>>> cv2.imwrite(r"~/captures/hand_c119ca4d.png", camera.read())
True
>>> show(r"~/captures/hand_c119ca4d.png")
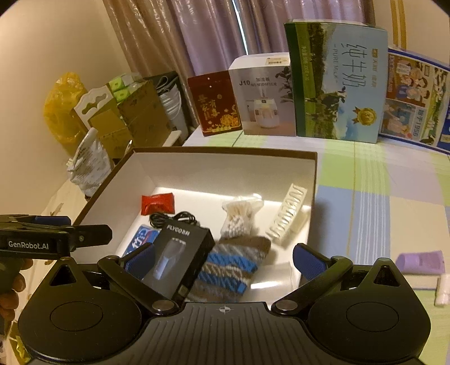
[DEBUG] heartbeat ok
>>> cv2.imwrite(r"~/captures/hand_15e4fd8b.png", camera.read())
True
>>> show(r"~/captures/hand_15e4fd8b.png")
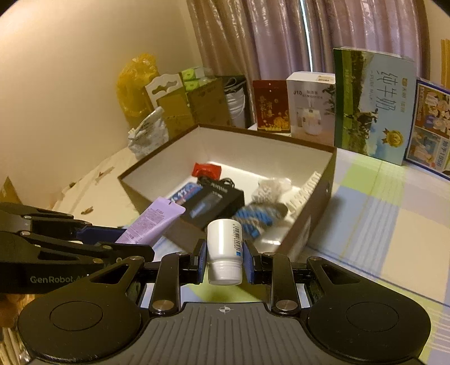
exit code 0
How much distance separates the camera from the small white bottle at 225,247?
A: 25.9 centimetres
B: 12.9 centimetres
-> B: 12.9 centimetres
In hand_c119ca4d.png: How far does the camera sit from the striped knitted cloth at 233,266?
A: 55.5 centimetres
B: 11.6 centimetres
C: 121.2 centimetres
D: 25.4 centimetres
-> D: 25.4 centimetres
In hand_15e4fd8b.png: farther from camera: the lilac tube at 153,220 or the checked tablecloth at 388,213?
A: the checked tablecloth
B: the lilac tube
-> A: the checked tablecloth
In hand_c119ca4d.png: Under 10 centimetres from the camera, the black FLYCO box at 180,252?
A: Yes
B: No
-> B: No
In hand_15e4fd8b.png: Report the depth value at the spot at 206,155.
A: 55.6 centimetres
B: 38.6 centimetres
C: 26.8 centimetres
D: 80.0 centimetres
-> A: 55.6 centimetres
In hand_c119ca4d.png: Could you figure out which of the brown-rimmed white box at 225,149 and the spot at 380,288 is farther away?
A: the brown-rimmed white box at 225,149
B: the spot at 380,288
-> A: the brown-rimmed white box at 225,149
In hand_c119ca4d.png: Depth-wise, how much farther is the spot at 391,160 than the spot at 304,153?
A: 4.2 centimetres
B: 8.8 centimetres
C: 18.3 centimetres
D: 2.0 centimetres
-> B: 8.8 centimetres
